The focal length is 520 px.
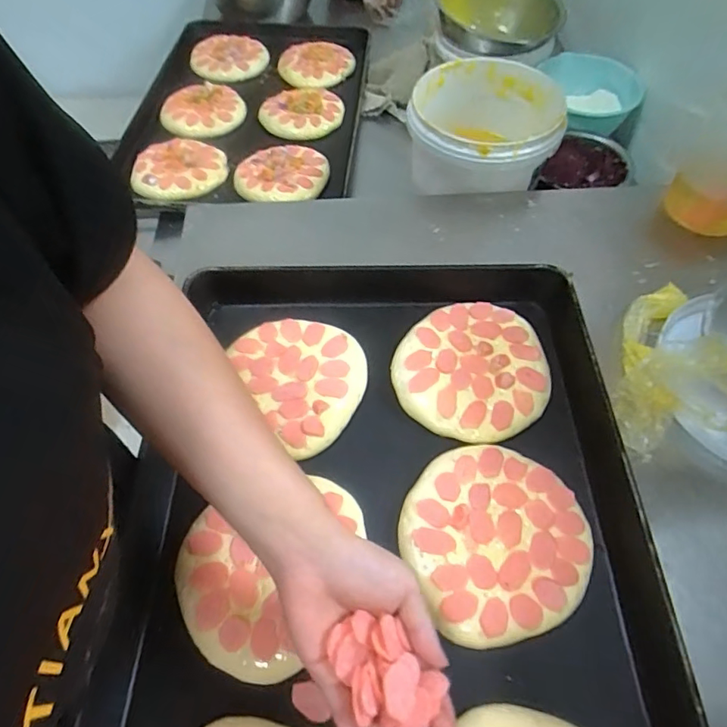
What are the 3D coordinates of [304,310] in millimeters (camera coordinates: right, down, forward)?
(-65, -57, 568)

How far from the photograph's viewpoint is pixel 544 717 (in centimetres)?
35.7

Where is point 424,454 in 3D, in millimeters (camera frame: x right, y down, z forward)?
(56, 84, 481)

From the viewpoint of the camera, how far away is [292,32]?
1128 millimetres

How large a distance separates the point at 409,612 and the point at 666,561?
256 mm

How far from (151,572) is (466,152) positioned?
0.58 meters

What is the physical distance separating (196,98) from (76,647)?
0.94m

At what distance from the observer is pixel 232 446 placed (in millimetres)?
317

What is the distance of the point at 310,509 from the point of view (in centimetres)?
31.6

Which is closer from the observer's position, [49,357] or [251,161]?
[49,357]

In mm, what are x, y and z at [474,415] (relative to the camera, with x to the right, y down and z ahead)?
(103, 48, 484)

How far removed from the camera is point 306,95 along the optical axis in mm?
964

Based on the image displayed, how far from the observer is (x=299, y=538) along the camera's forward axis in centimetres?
30.9

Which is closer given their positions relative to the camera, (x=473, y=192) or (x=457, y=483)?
(x=457, y=483)

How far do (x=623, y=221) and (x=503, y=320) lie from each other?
25.4cm

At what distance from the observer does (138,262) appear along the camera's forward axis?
12.85 inches

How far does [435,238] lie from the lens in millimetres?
644

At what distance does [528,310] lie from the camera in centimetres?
56.2

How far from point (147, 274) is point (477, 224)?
44.6 centimetres

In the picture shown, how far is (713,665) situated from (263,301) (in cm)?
51.0

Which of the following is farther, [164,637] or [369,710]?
[164,637]

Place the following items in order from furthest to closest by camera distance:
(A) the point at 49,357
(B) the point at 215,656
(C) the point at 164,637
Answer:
(C) the point at 164,637
(B) the point at 215,656
(A) the point at 49,357

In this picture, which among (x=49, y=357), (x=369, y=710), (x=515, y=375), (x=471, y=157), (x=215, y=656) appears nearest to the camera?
(x=49, y=357)
